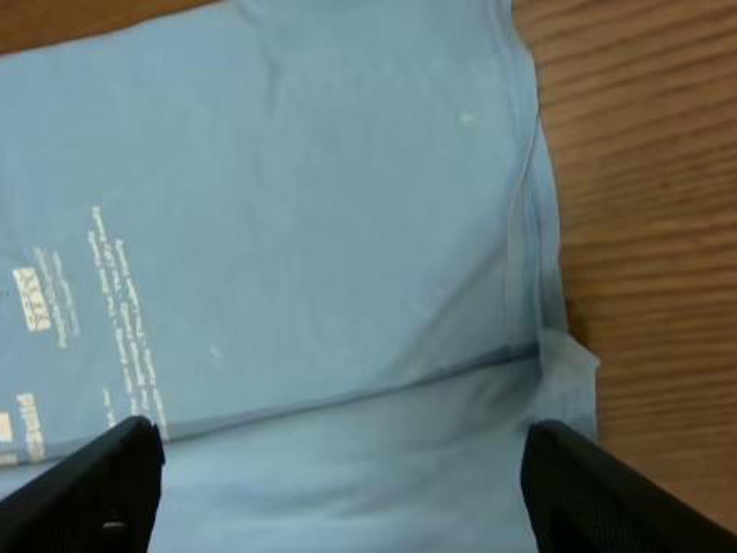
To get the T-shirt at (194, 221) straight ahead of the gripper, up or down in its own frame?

Down.

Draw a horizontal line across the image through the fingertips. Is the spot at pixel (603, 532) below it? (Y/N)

Y.

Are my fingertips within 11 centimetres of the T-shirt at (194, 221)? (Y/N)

N.

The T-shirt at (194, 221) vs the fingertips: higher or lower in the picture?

Higher.

